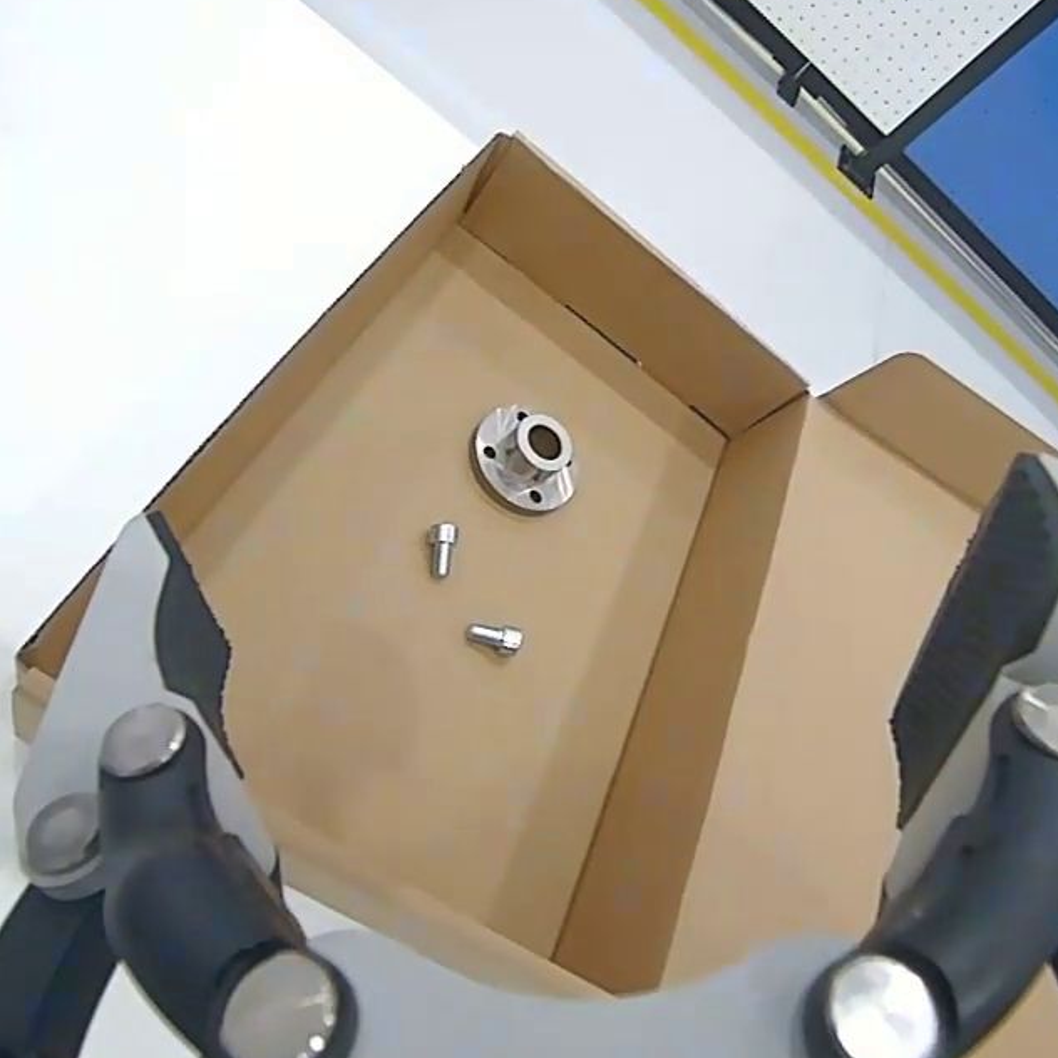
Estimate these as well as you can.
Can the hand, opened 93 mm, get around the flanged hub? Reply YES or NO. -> YES
